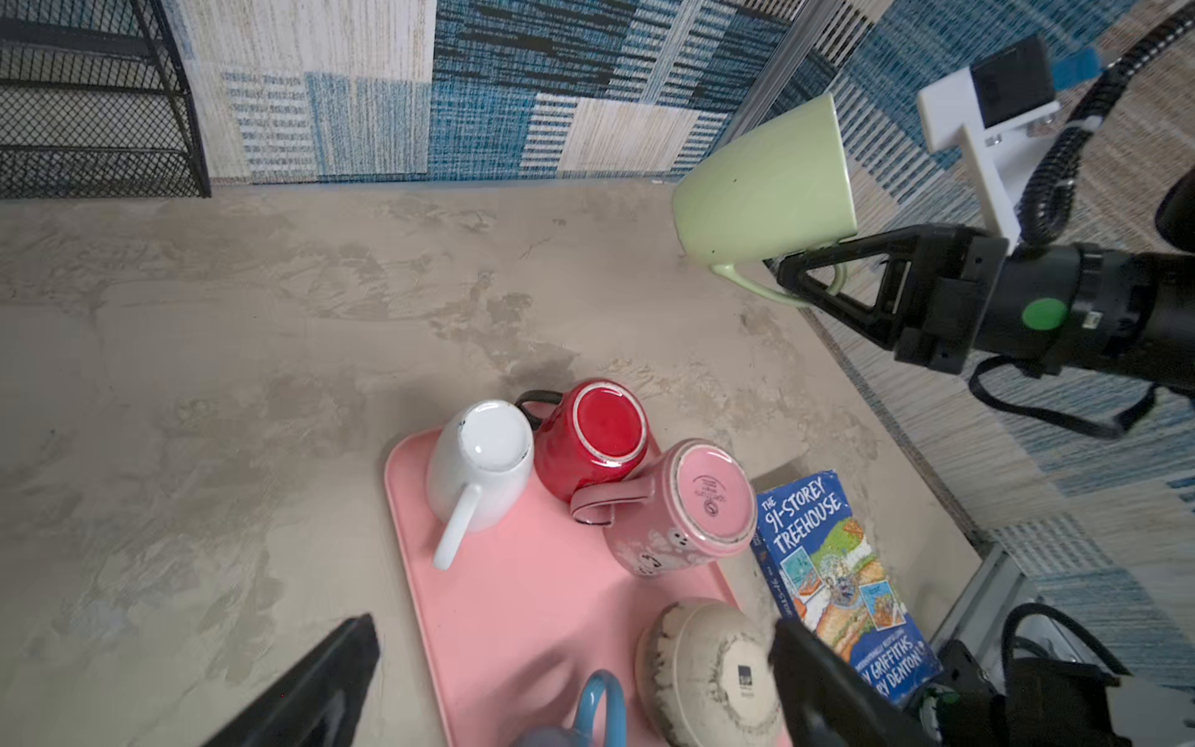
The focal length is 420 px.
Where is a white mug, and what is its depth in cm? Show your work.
Position in the image: (479, 470)
Endpoints: (428, 469), (516, 501)
Apparent span = √((516 − 428)² + (501 − 469)²) = 94 px
Actual span ≈ 6.9 cm
Depth = focal length × actual span / apparent span = 420 × 6.9 / 94 = 30.8 cm
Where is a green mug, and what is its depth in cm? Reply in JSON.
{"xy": [761, 203], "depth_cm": 25.5}
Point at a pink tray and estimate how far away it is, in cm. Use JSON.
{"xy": [537, 613], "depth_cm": 34.4}
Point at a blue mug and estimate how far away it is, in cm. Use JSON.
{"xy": [604, 683], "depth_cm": 29.4}
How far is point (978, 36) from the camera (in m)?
0.515
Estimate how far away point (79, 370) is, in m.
0.318
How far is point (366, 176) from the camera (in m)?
0.534
